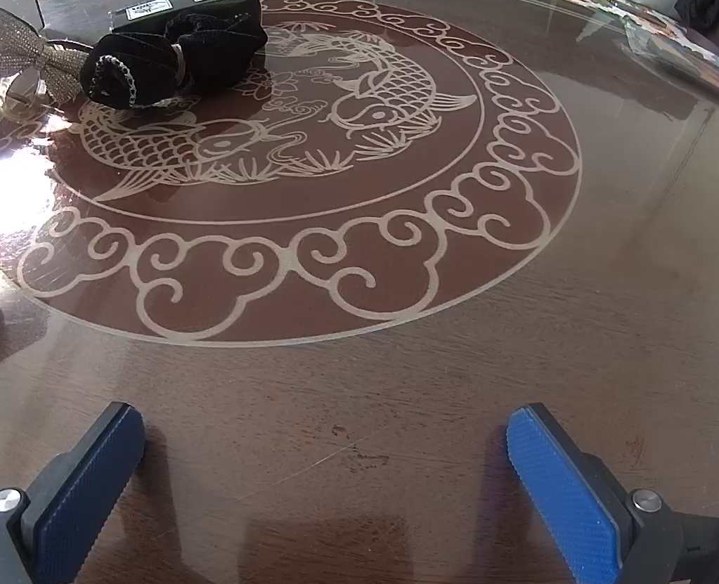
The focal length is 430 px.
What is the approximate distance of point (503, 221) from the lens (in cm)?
16.5

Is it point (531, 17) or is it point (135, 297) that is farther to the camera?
point (531, 17)

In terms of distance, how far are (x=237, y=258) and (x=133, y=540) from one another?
0.323ft

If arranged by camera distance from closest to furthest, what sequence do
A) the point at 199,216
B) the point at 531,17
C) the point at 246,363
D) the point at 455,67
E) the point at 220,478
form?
1. the point at 220,478
2. the point at 246,363
3. the point at 199,216
4. the point at 455,67
5. the point at 531,17

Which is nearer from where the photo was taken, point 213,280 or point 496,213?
point 213,280

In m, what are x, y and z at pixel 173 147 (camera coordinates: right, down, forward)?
(-0.087, -0.068, 0.182)

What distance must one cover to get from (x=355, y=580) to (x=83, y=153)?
0.219 m

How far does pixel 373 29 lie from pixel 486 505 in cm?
30.1

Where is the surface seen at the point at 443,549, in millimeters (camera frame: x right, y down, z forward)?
(23, 67, 98)

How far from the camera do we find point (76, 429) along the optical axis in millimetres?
106

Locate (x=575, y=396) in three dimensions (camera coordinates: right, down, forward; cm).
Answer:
(7.0, 3.3, 12.5)

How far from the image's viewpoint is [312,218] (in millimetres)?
159

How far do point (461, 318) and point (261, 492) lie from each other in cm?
8.2

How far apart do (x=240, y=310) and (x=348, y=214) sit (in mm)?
56

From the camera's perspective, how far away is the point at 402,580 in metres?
0.093

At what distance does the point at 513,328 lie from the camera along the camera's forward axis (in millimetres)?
138

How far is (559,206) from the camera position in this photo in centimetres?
17.4

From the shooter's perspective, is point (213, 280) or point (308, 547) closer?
point (308, 547)

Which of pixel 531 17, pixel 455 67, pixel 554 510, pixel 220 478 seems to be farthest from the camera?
pixel 531 17

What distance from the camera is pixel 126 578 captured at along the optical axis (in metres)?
0.084

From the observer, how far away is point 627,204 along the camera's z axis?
0.594 ft

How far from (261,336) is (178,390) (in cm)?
3.1

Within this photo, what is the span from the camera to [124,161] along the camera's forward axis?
0.575 ft
